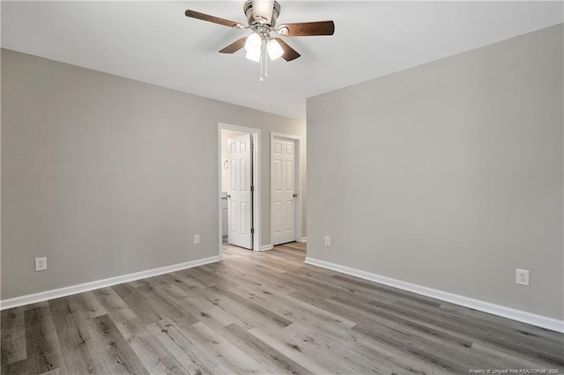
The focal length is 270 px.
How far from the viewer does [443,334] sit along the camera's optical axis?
6.96ft

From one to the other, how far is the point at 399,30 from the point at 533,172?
1609 mm

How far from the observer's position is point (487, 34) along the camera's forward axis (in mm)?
2316

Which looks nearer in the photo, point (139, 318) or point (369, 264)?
point (139, 318)

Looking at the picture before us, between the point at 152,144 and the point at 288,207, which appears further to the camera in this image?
the point at 288,207

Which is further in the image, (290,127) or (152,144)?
(290,127)

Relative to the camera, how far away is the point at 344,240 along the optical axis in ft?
11.8

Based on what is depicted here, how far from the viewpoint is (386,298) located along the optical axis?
9.11 ft

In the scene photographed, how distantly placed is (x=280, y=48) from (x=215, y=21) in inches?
19.4

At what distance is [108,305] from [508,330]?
11.4 feet

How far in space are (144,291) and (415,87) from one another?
3658mm

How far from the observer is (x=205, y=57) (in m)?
2.72

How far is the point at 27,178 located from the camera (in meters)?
2.64

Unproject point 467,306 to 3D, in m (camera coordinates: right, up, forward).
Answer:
(1.74, -1.12, 2.57)

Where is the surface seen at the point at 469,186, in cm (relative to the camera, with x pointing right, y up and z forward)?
(177, 1, 259)

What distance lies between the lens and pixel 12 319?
7.68 ft

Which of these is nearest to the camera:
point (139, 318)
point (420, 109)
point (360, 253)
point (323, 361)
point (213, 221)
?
point (323, 361)

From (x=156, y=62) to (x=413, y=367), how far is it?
3417 millimetres

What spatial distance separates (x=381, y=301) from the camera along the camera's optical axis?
8.91ft

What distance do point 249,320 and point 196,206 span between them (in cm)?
203

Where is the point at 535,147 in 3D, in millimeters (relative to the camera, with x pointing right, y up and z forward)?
(2087, 330, 2260)

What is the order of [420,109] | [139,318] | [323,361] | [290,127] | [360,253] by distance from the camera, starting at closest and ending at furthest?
[323,361] < [139,318] < [420,109] < [360,253] < [290,127]

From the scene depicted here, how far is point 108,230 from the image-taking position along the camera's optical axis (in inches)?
123
